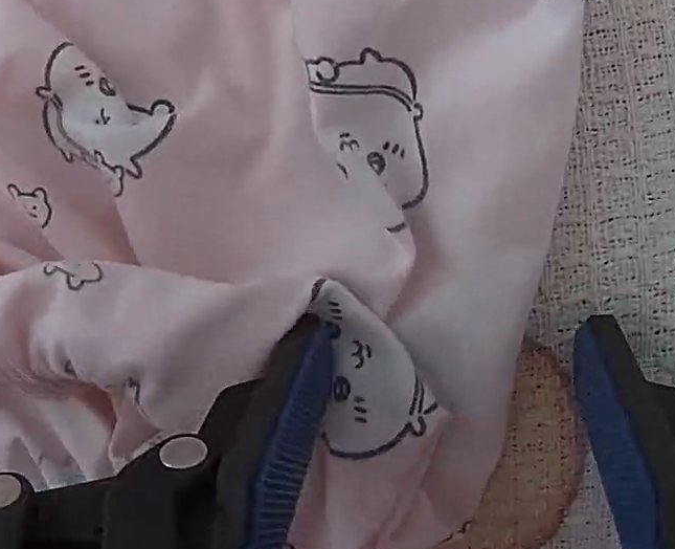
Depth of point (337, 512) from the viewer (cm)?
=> 11.7 cm
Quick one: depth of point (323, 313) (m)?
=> 0.112 m
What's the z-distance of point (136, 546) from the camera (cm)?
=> 6.9 cm
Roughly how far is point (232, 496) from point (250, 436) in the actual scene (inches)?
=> 0.4 in
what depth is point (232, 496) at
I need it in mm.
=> 78 mm
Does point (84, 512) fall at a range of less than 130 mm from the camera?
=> yes
